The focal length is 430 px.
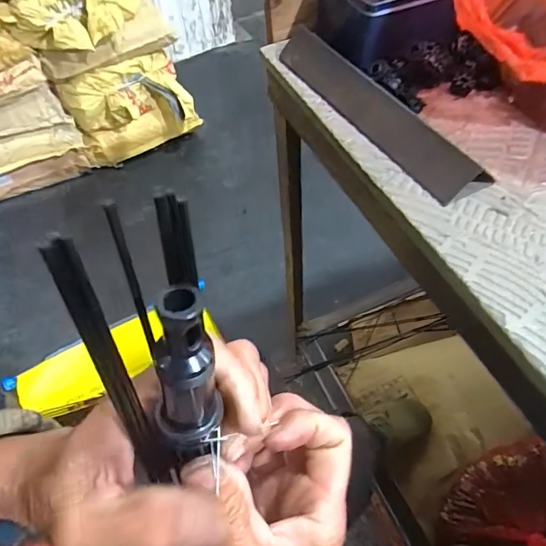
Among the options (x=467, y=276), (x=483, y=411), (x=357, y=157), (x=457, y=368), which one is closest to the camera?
(x=467, y=276)

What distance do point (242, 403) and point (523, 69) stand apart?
31.2 cm

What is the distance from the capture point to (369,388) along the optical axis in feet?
3.112

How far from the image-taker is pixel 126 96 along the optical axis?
1.409 metres

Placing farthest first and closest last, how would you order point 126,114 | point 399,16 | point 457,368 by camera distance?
point 126,114
point 457,368
point 399,16

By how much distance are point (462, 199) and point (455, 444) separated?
0.722 meters

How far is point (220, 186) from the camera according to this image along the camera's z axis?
162.8 centimetres

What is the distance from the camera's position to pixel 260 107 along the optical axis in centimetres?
173.4

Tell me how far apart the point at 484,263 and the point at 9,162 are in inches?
62.85

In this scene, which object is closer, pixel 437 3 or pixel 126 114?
pixel 437 3

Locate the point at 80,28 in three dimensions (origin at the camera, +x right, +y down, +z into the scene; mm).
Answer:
(-557, -707, 1247)

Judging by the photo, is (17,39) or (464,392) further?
(17,39)

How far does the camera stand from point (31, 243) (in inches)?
58.52

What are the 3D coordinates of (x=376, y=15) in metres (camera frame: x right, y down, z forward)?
(0.090, -0.226, 0.379)

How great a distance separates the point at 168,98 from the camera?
4.940 feet

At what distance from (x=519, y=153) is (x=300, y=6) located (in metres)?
0.266

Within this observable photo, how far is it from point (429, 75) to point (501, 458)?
0.729 m

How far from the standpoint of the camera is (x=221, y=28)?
6.640ft

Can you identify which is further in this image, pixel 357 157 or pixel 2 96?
pixel 2 96

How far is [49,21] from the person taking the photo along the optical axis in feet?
3.982

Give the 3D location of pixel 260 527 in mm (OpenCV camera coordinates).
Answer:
(-5, 104, 177)

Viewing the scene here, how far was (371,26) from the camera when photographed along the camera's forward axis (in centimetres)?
38.7

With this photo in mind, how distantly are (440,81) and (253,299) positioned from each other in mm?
1079
